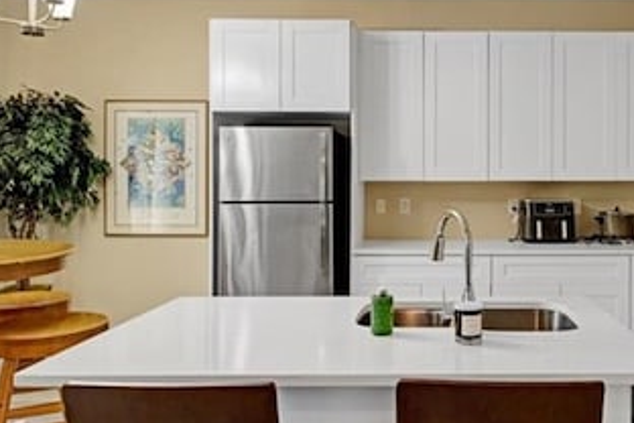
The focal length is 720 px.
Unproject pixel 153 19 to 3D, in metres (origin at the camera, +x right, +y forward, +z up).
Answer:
(-1.12, 5.21, 1.36)

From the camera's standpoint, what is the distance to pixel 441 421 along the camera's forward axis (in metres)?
1.55

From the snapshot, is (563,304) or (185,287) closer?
(563,304)

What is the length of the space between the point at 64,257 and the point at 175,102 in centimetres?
216

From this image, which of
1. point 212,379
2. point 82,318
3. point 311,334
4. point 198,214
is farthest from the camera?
point 198,214

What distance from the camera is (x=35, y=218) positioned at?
5.13 meters

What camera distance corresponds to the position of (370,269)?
4390mm

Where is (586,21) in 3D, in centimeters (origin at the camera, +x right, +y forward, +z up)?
(188, 472, 133)

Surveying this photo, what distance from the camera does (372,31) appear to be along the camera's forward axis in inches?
187

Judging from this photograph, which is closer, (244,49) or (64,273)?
(244,49)

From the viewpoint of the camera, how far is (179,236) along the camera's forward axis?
526cm

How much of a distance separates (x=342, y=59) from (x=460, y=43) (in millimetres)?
803

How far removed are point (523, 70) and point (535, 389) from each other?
338 cm

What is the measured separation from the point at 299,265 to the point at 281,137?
0.76m

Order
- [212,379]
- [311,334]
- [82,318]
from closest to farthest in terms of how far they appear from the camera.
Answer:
[212,379] < [311,334] < [82,318]

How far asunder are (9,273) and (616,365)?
2.27m

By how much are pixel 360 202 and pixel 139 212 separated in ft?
5.26

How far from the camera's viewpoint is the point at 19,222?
510 cm

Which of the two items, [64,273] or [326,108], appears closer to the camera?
[326,108]

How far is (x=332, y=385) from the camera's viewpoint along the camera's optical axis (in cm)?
184

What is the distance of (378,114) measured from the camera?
4.64 m

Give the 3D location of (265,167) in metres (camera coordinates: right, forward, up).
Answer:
(-0.28, 4.28, 0.26)

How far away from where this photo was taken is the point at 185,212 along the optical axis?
206 inches
